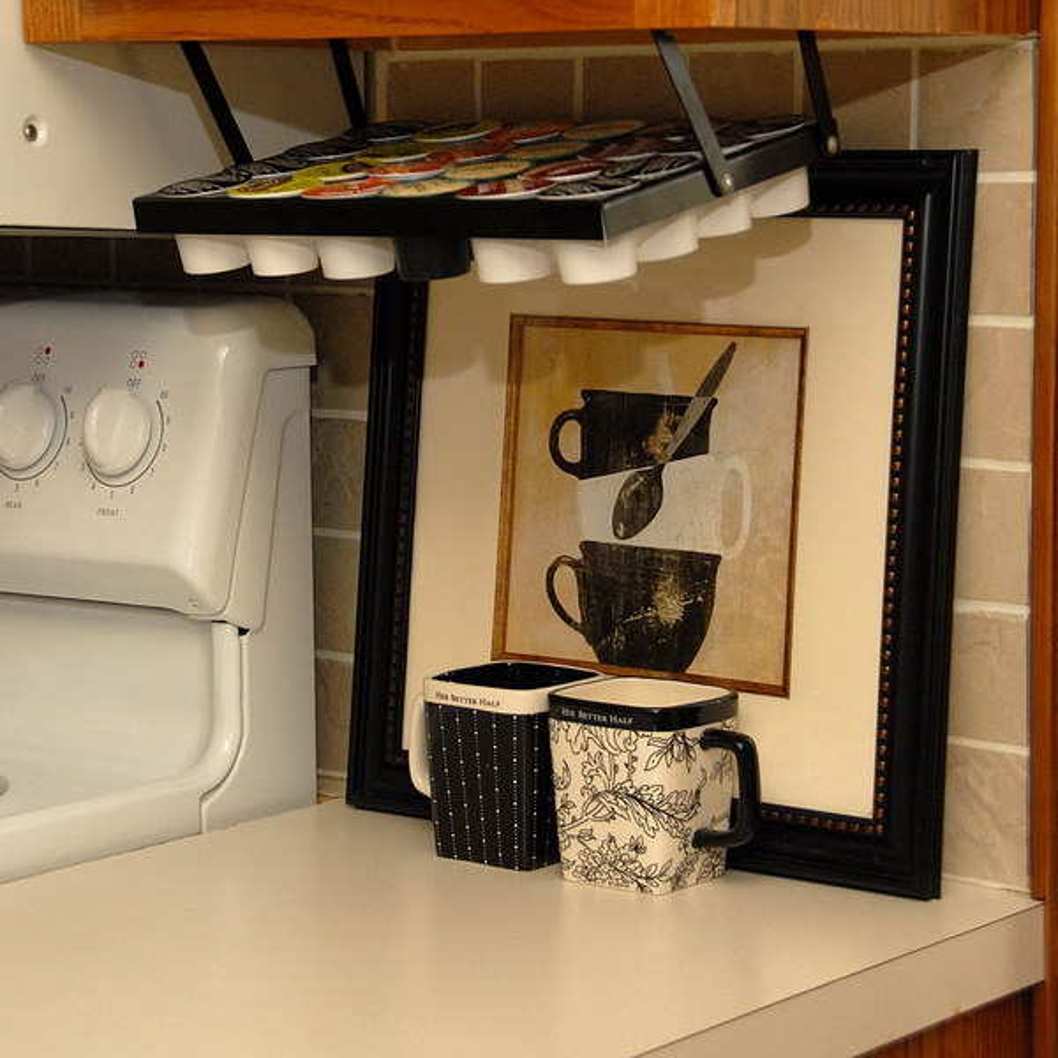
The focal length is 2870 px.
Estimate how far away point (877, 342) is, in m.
1.694
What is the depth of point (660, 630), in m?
1.772
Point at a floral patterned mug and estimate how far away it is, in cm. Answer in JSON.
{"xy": [649, 782], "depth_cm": 166.3}
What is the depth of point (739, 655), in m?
1.744
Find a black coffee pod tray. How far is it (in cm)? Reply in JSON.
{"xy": [471, 212], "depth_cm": 154.5}
